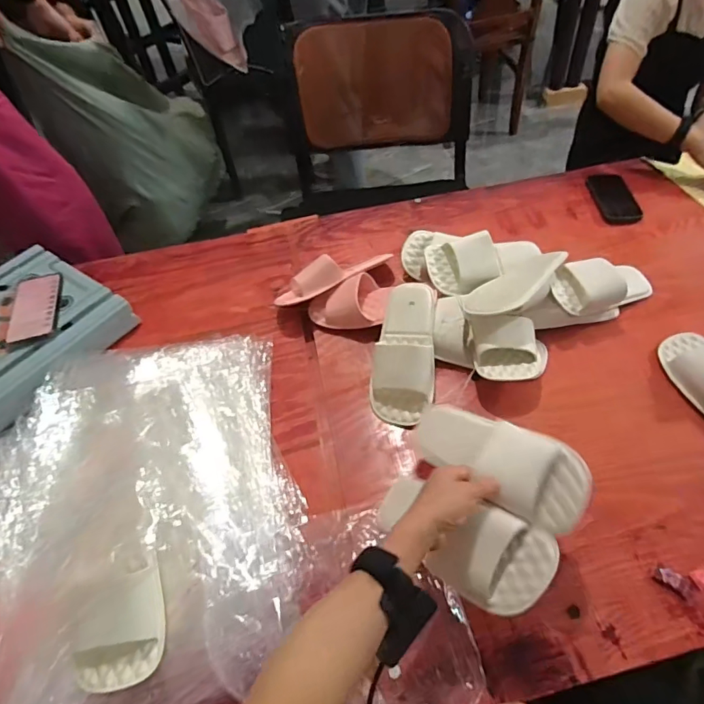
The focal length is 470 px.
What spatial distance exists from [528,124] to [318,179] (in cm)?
88.2

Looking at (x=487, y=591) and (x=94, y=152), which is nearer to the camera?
(x=487, y=591)

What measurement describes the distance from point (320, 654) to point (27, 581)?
1.375ft

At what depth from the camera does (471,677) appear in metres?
0.489

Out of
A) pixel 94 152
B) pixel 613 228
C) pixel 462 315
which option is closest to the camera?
pixel 462 315

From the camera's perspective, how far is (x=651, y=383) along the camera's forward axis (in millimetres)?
671

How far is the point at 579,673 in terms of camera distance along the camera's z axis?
479mm

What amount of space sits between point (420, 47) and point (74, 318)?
6.212 ft

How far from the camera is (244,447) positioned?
0.656 metres

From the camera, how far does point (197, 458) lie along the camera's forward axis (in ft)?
2.150

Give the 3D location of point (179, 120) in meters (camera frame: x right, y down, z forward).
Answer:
(-0.511, -0.691, 1.469)

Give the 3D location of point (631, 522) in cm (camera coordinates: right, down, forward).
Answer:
(35.7, 21.7, 56.1)

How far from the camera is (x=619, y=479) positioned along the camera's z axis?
0.592 m

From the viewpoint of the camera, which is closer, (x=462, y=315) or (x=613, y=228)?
(x=462, y=315)

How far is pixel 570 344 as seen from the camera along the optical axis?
73.7 cm

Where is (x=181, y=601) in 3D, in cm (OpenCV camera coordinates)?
(-19.8, 29.6, 55.7)

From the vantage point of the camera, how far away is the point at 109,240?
130.6 centimetres

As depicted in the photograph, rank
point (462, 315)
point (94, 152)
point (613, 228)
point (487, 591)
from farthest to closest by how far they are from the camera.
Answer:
point (94, 152), point (613, 228), point (462, 315), point (487, 591)

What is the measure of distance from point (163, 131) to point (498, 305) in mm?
1222

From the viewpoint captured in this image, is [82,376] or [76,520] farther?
[82,376]

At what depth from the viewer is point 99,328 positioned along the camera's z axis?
2.677 feet

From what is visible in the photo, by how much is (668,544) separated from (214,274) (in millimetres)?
859

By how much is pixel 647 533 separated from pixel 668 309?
39.7 cm
